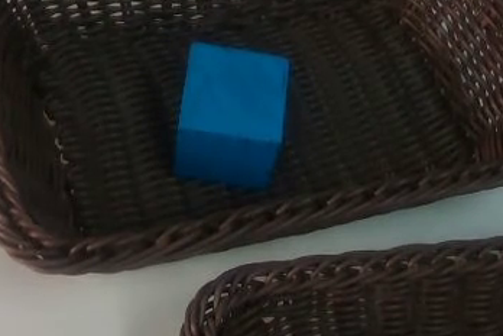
estimated depth of the blue cube:
42 cm
width of the blue cube:
5 cm
